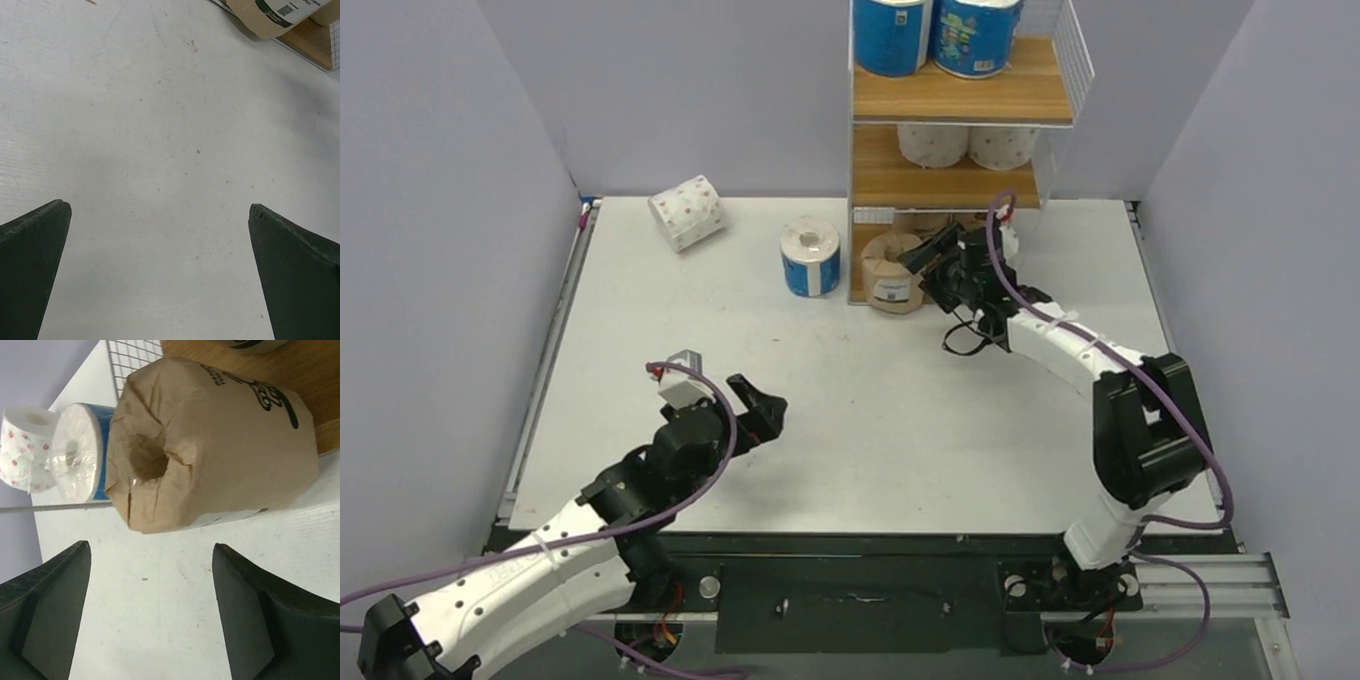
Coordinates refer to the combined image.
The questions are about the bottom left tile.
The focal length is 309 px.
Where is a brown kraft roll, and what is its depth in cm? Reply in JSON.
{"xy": [213, 446], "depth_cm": 15.2}
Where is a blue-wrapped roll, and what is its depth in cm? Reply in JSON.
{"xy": [80, 453], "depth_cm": 30.4}
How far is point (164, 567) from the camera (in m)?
0.382
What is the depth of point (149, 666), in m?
0.426
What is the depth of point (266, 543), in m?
0.270
